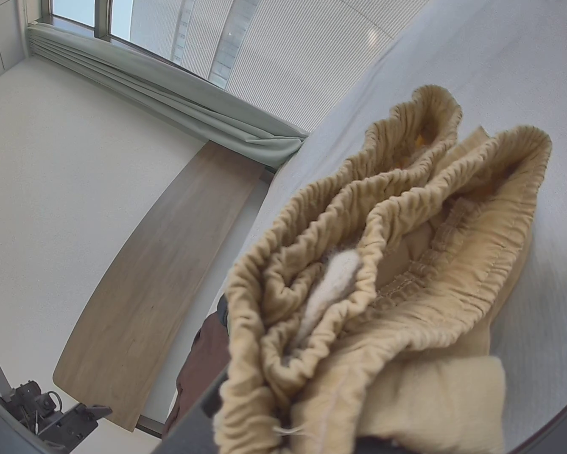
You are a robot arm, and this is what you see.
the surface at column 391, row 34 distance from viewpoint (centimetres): 65.9
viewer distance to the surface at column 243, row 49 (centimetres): 88.6
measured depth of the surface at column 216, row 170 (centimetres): 118.6
